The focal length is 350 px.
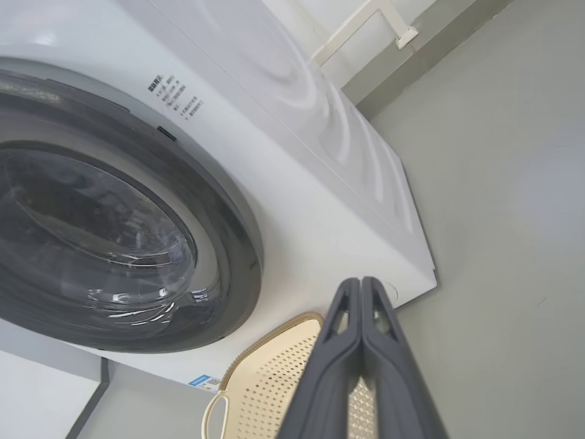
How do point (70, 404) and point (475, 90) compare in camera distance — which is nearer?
point (475, 90)

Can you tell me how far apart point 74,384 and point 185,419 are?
881 mm

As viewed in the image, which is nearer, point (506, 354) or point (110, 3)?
point (110, 3)

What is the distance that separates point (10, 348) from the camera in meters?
1.418

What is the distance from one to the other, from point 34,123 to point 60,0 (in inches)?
4.32

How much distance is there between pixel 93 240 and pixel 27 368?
128.9 centimetres

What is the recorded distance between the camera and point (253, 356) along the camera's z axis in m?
0.605

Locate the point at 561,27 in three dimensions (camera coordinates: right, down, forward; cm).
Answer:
(54.1, -39.3, 61.7)

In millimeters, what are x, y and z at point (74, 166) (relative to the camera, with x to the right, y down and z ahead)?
(-230, -56, 406)

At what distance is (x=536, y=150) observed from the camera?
500 mm

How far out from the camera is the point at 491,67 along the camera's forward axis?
73.4 cm

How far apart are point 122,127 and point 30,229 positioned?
0.314 m

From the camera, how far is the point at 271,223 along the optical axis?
1.419 feet

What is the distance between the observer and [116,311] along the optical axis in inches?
21.63

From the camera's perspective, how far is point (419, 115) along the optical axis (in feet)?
2.821

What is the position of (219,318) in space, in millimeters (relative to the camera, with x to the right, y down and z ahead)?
(-98, 139, 495)

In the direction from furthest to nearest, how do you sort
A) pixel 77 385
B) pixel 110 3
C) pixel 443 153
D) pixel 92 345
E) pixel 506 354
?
pixel 77 385 → pixel 443 153 → pixel 92 345 → pixel 506 354 → pixel 110 3

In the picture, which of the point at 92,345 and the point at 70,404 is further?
the point at 70,404

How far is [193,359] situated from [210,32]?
531 millimetres

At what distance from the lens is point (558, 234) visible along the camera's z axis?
0.392 m

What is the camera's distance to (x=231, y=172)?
39.1 cm

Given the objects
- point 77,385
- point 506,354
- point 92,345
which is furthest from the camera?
point 77,385

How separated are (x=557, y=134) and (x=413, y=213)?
0.259 metres
